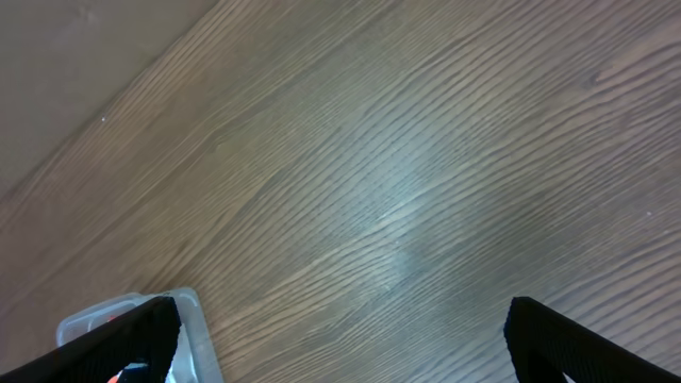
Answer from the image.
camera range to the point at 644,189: 0.335 metres
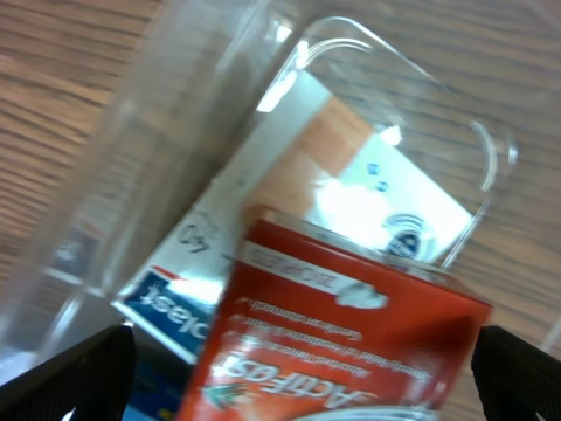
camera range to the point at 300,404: 0.102 metres
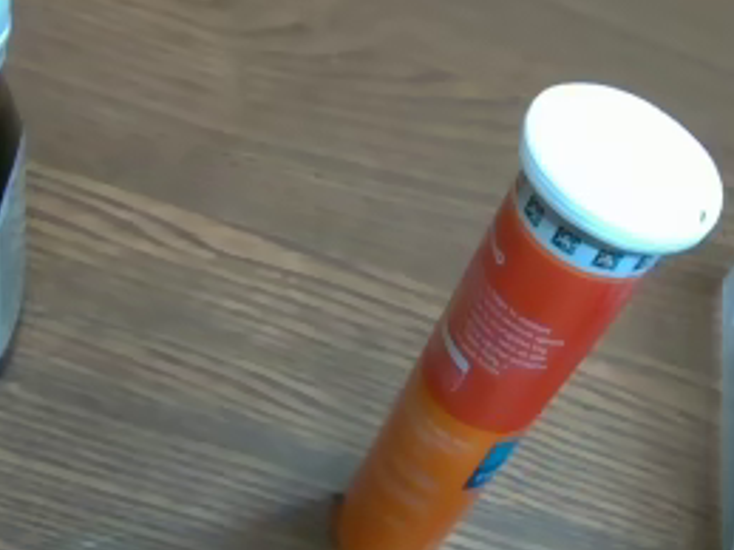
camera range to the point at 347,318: 0.283 metres
